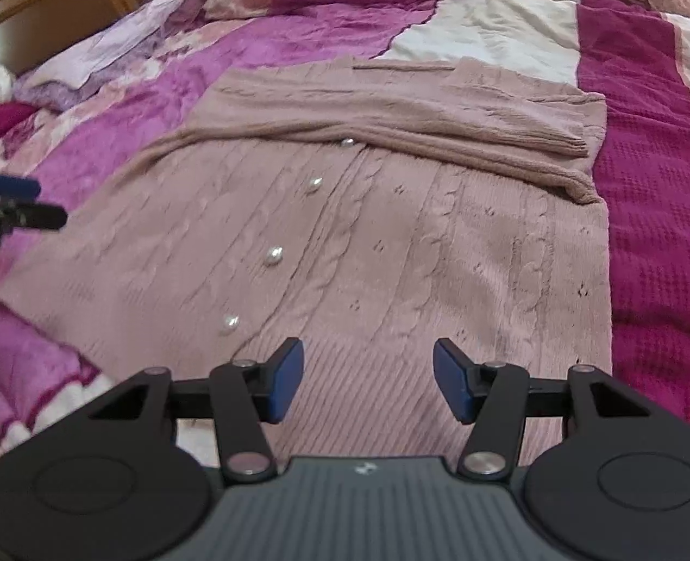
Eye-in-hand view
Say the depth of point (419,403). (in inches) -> 7.3 in
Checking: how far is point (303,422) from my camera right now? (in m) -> 0.195 m
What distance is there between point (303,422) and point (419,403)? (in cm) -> 5.8 cm
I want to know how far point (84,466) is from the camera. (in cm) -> 5.1 cm
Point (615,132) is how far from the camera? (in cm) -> 31.6 cm
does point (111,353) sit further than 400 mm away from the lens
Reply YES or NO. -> NO
